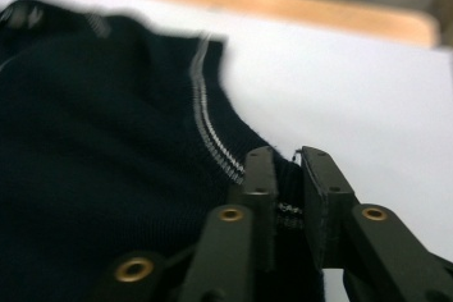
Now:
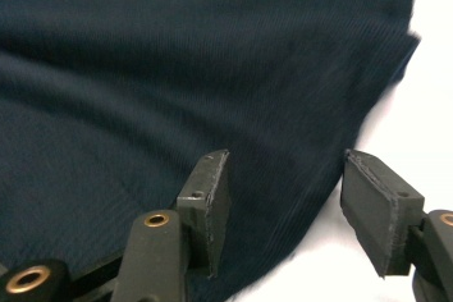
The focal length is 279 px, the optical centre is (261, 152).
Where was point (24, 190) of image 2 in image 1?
out of view
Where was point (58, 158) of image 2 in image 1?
out of view
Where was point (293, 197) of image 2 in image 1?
out of view
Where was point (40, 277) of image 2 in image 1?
on the gripper
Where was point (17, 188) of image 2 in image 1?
out of view
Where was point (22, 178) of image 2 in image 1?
out of view
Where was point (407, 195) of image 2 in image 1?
on the gripper
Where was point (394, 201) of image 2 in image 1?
on the gripper
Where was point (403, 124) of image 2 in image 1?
out of view
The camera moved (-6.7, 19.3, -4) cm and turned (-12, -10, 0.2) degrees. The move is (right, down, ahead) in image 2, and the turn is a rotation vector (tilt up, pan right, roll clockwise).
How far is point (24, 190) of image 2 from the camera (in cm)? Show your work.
Same point in image 1: out of view, so can't triangulate
Depth by eye ≈ 14.0 cm
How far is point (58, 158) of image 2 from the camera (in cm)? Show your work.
Same point in image 1: out of view, so can't triangulate
Depth by eye ≈ 15.2 cm
